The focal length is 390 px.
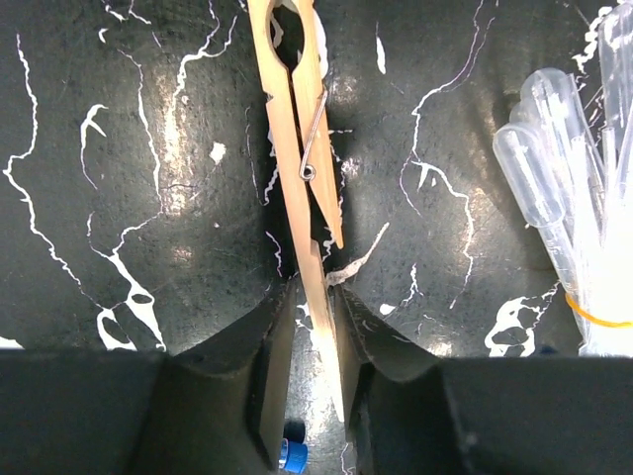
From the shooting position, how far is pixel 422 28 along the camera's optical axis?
0.378ft

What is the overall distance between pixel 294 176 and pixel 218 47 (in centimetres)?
4.4

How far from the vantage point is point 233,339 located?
3.43 inches

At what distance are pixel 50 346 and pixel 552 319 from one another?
213mm

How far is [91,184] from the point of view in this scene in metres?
0.13

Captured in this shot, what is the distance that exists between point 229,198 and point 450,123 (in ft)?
0.26

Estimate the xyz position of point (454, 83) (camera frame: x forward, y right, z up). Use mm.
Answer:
(123, 44, 51)

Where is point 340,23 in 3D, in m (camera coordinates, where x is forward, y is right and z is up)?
(0.113, 0.007, 0.064)

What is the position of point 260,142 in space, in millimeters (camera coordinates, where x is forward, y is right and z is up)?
(126, -19, 32)

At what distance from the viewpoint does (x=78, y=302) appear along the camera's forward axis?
146 mm

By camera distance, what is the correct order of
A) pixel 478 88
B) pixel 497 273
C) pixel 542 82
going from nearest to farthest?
1. pixel 542 82
2. pixel 478 88
3. pixel 497 273

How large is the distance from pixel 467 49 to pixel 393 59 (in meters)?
0.02

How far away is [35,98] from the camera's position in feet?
0.37

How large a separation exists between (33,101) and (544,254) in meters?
0.19

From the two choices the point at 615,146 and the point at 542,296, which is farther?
the point at 542,296

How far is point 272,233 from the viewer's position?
0.460ft

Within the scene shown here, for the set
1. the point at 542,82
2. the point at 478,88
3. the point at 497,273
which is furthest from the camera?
the point at 497,273

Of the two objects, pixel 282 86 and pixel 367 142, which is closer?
pixel 282 86

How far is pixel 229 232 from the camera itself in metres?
0.14

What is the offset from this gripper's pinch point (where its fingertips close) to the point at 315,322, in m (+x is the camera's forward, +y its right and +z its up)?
(-0.002, 0.001, -0.012)

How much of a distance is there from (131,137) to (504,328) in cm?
16.7

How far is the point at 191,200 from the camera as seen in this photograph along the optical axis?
13.2 centimetres

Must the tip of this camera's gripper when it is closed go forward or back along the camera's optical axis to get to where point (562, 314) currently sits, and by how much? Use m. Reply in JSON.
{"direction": "forward", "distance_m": 0.021}

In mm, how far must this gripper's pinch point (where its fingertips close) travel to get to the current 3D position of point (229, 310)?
34

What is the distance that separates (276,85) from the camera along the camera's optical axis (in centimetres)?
10.6

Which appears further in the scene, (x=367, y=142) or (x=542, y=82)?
(x=367, y=142)

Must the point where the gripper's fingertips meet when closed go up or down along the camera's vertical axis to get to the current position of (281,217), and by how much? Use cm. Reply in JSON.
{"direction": "up", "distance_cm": 2.8}
